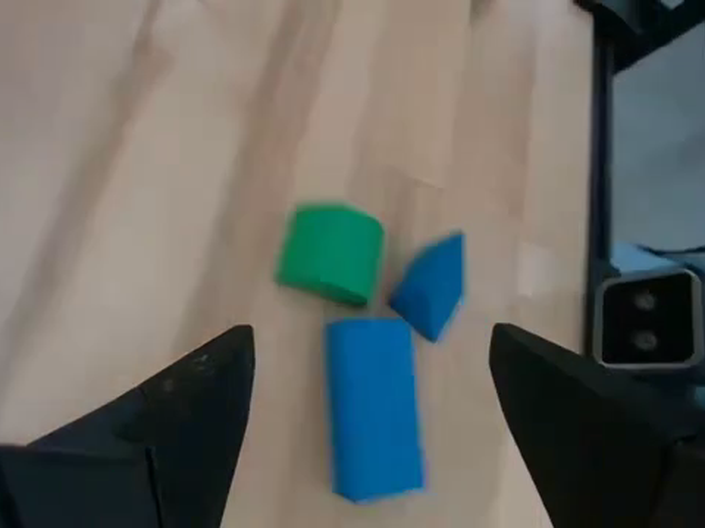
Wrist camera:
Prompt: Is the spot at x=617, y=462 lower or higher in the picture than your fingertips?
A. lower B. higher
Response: A

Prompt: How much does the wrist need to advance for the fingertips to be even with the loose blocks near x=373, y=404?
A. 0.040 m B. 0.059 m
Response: A

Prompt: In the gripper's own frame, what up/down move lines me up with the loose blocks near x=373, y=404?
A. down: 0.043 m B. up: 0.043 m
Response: A

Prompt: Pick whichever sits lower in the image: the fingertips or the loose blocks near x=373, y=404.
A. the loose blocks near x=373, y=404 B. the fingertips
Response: A

